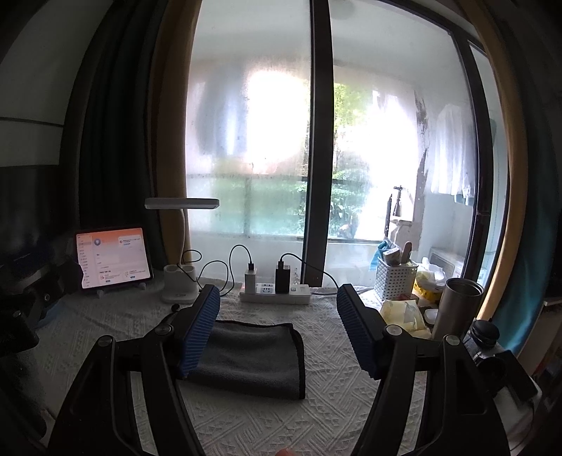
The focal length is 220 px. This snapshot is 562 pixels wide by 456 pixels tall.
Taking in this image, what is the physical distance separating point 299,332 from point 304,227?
0.403 m

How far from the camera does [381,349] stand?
6.7 centimetres

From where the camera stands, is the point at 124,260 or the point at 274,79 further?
the point at 274,79

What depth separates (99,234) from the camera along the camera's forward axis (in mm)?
476

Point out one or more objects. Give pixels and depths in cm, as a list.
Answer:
- steel tumbler (456, 308): 26.3 cm
- white basket (395, 276): 50.5 cm

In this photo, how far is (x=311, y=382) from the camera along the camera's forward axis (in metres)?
0.288

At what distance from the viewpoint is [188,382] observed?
0.259m

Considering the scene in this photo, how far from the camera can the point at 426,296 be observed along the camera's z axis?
1.565 feet

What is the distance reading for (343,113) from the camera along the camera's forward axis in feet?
2.123

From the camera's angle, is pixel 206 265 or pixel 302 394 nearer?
pixel 302 394

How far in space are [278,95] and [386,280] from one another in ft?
2.254

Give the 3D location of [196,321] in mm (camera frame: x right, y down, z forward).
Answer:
(-35, 40, 82)

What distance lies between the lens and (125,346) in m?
0.062

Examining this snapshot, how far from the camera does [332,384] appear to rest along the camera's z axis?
0.280 meters

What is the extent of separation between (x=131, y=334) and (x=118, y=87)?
29.12 inches

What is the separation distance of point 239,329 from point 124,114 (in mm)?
702

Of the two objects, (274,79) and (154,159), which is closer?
(154,159)

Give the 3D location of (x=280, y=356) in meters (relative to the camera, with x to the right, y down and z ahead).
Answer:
(0.003, 0.228, 0.340)
